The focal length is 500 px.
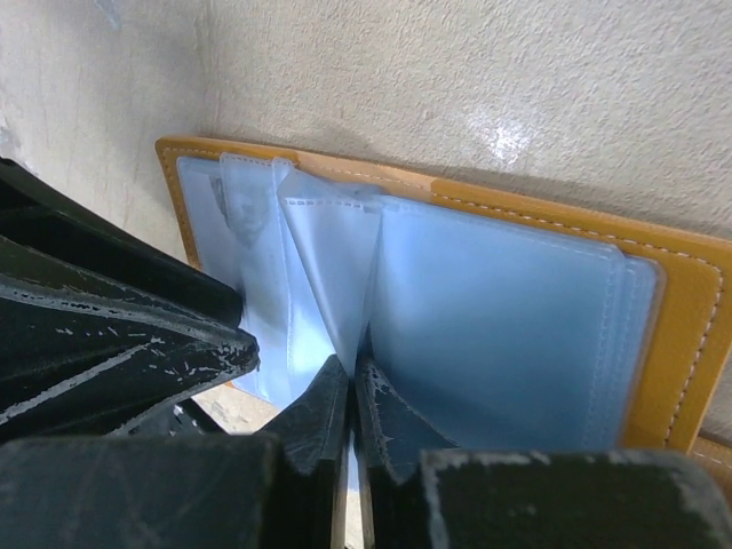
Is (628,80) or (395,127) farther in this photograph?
(395,127)

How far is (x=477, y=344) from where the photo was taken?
0.112m

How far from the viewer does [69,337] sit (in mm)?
114

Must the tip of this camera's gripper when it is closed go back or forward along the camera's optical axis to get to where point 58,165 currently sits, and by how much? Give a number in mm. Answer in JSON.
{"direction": "forward", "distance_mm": 90}

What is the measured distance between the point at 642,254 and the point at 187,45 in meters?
0.132

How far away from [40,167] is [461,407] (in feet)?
0.818

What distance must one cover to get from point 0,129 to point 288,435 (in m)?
0.283

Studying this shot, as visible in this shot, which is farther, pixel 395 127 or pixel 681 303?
pixel 395 127

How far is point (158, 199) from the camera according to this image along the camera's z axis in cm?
19.1

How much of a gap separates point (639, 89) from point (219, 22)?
0.105 m

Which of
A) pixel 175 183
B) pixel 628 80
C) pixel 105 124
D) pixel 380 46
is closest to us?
pixel 628 80

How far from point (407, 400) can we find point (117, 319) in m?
0.075

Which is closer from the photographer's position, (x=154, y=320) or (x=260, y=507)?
(x=260, y=507)

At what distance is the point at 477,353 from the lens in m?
0.112

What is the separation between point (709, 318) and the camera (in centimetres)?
8.2

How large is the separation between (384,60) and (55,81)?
0.551 feet

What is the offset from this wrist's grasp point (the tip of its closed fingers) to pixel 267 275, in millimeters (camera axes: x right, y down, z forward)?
(-27, -28, 4)

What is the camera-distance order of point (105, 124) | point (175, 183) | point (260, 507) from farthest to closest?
point (105, 124)
point (175, 183)
point (260, 507)

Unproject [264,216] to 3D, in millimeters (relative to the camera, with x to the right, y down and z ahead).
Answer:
(-29, -16, 141)

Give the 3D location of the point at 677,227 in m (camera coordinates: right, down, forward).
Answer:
(0.053, -0.008, 0.085)

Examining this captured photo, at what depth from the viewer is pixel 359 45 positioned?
109mm

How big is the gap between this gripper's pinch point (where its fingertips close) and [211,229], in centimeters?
6.3

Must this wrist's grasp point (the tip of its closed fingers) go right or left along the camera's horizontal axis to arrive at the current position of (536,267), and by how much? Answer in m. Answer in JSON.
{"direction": "right", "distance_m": 0.037}

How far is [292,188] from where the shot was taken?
129mm

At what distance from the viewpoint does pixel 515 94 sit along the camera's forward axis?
93 mm

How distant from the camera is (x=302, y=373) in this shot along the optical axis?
0.161m

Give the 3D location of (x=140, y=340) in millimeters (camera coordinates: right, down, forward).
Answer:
(-57, 17, 124)
